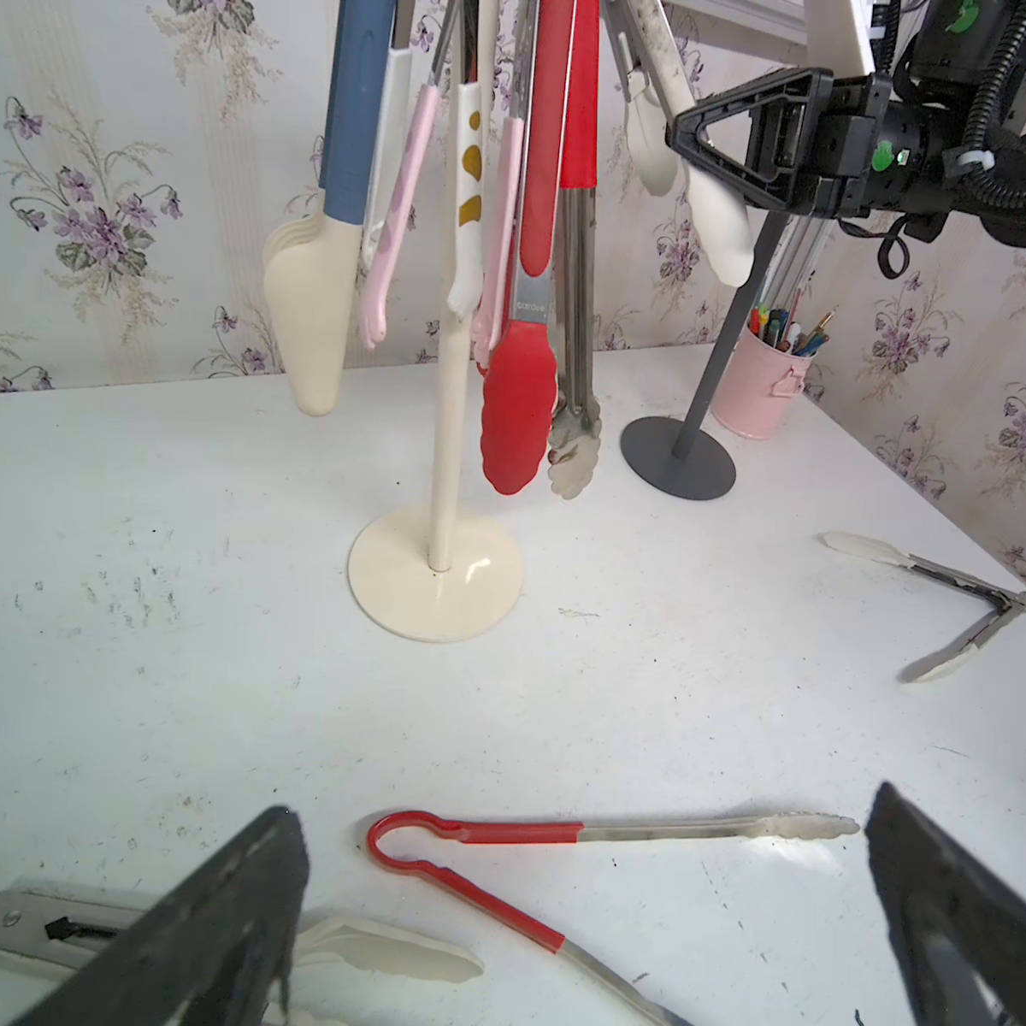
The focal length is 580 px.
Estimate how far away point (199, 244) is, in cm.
51.8
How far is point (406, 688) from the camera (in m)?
0.40
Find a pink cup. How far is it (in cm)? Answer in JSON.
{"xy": [762, 382], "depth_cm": 69.3}
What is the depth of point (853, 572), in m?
0.61
